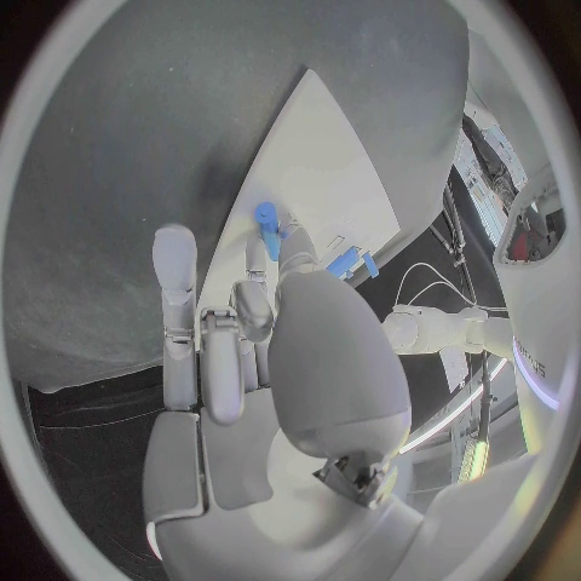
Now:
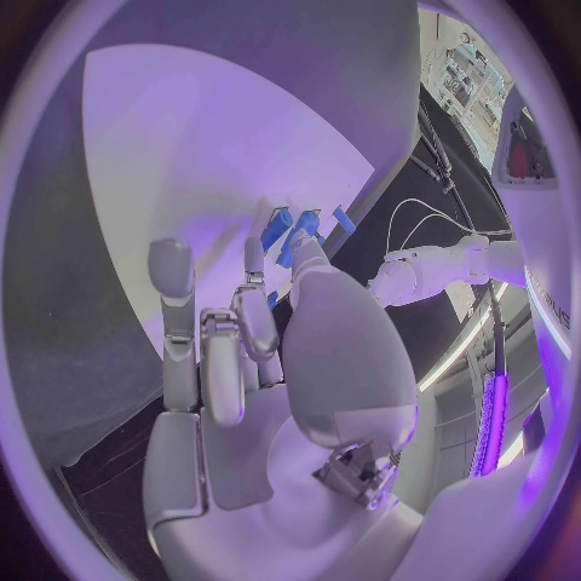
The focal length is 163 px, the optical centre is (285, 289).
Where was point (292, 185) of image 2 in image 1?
[350, 221]
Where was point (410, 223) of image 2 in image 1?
[420, 285]
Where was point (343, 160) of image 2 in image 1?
[384, 215]
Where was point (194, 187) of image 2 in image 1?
[308, 194]
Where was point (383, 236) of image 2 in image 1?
[394, 291]
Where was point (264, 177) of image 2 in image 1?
[340, 208]
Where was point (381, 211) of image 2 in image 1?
[396, 267]
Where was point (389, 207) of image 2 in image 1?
[403, 266]
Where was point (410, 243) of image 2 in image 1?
[417, 302]
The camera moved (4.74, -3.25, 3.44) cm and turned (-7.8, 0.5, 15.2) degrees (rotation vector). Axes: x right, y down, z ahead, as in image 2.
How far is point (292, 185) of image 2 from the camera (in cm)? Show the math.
Match in image 1: (350, 221)
Lens distortion: too large to triangulate
Estimated depth: about 13.5 cm
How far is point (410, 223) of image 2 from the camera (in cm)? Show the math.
Match in image 1: (420, 285)
Lens distortion: too large to triangulate
Estimated depth: about 56.4 cm
